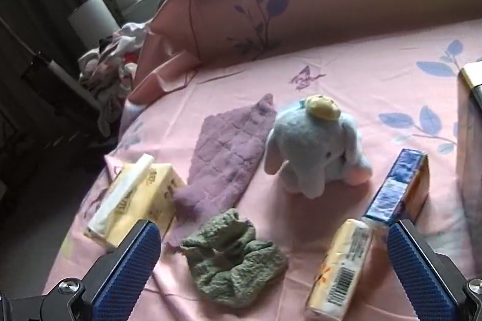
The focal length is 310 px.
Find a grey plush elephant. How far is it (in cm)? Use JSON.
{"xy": [317, 141], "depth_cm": 25.0}
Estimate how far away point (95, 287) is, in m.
0.070
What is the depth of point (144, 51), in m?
0.635
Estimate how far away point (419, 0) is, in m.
0.454
